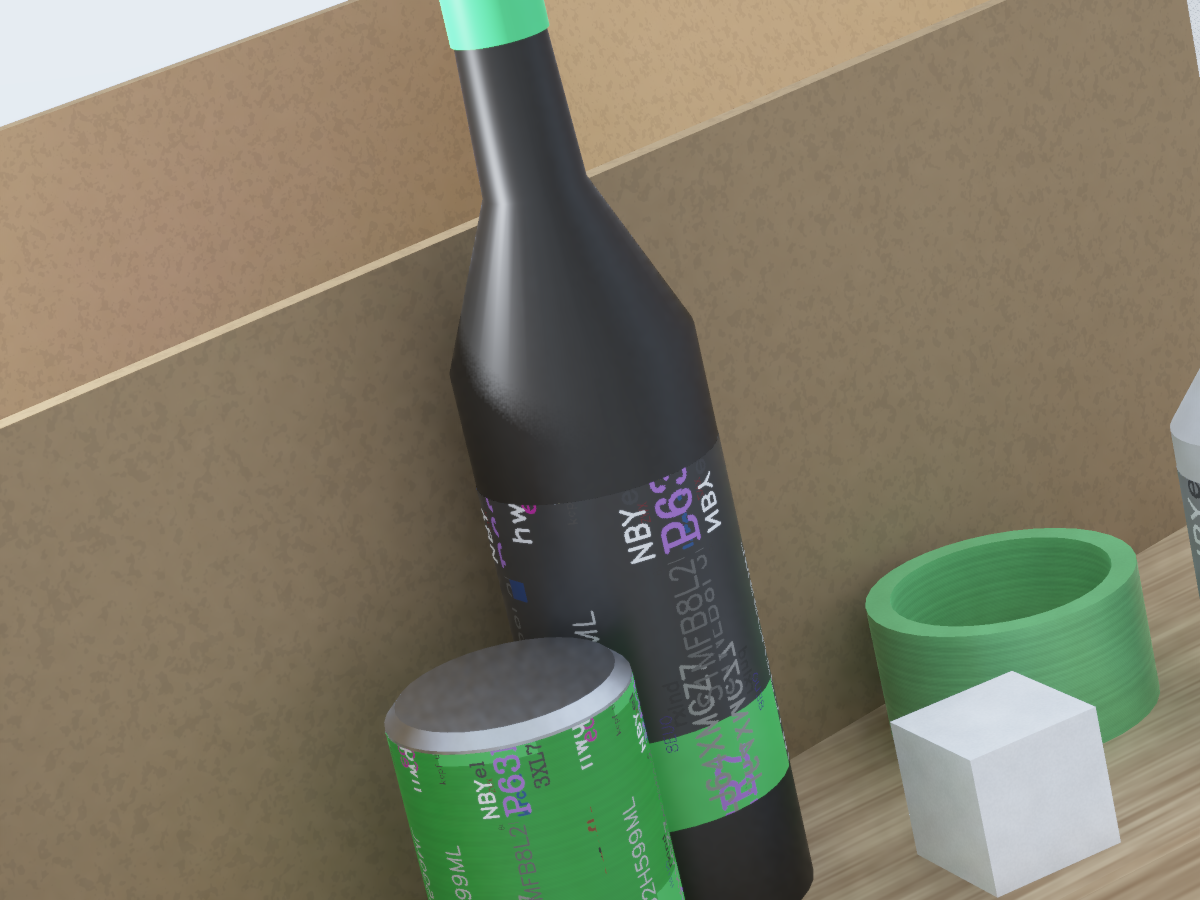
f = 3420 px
Operator: Does the cube at (1006, 782) sit beyond the 50cm mark from the camera? (yes/no)
Robot: Yes.
Operator: How far are point (675, 495) and point (844, 545) from each other? Tell me briefly.
Robot: The segment joining point (675, 495) and point (844, 545) has a length of 17.8cm.
Operator: 200cm: is point (960, 190) farther than that from the camera? (yes/no)
Robot: No.
Operator: How far is the cube at (1006, 782) from point (356, 129)? Tell me briefly.
Robot: Point (356, 129) lies at a distance from the cube at (1006, 782) of about 58.5cm.
Operator: Estimate how far from the lens point (1008, 635) is. Tell me briefly.
Robot: Seen from the camera, point (1008, 635) lies at a depth of 111.7cm.
Operator: Give me the range from the camera to point (675, 495). Tell me briefly.
Robot: The distance from the camera to point (675, 495) is 101.9cm.
Operator: Please tell me the depth of point (523, 264) as seen from the camera. Tell me briefly.
Robot: Point (523, 264) has a depth from the camera of 100.6cm.
